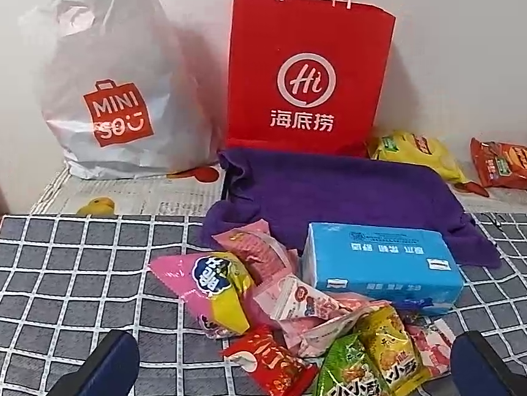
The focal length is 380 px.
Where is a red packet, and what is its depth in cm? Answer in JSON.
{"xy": [272, 365], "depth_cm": 29.3}
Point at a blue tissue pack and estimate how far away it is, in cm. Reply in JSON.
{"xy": [381, 270], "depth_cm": 35.8}
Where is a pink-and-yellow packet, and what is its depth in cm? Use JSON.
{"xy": [211, 285], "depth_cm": 31.5}
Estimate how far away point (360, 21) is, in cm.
46.4
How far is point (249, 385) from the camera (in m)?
0.300
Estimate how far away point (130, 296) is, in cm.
36.0
